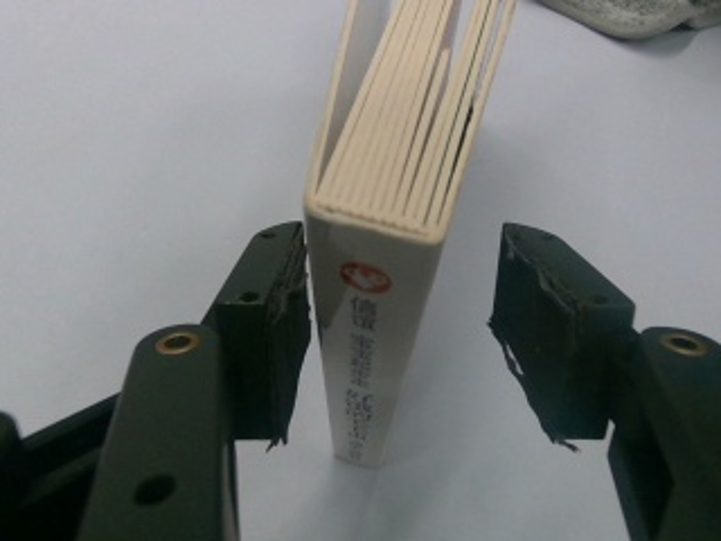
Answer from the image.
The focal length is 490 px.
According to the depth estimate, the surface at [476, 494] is 15.6 cm from the camera.
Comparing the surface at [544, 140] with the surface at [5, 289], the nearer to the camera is the surface at [5, 289].
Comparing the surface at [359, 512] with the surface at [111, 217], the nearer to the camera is the surface at [359, 512].
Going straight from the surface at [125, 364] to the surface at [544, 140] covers 21.4 cm.
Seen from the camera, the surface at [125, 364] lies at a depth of 17.8 cm.
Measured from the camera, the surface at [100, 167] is 22.8 cm away.
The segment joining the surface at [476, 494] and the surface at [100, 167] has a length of 21.0 cm.
